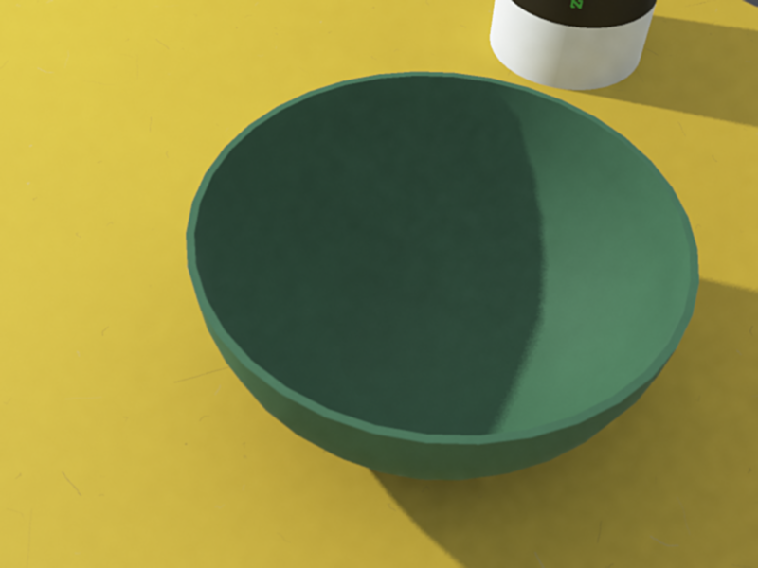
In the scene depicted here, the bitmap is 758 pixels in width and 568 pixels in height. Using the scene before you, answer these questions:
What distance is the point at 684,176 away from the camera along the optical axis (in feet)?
1.59

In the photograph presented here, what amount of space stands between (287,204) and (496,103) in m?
0.10

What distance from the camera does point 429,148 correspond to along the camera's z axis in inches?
16.65

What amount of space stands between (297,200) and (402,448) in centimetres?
15.2

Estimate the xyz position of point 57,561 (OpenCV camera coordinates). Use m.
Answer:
(-0.115, 0.099, 0.339)

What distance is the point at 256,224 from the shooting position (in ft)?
1.29

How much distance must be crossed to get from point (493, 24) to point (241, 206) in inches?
9.34

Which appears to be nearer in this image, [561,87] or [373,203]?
[373,203]

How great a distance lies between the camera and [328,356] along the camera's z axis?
1.299ft

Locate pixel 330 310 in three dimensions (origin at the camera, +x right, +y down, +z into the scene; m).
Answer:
(-0.021, 0.011, 0.411)

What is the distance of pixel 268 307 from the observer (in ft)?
1.28

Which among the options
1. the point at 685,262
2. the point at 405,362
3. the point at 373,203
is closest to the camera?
the point at 685,262

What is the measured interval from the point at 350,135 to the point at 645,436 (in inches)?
6.94

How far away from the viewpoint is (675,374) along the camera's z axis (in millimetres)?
403

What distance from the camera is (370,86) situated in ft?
1.32

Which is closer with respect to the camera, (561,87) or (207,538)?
(207,538)

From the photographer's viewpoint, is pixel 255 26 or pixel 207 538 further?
pixel 255 26

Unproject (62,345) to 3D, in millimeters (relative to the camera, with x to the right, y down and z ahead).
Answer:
(-134, 26, 402)

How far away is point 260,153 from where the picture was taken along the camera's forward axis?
386 millimetres

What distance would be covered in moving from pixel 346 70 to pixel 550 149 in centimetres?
16.9

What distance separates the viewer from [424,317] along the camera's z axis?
0.41m

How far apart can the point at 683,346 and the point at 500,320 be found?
3.16 inches

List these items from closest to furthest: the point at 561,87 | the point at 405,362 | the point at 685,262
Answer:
the point at 685,262 → the point at 405,362 → the point at 561,87
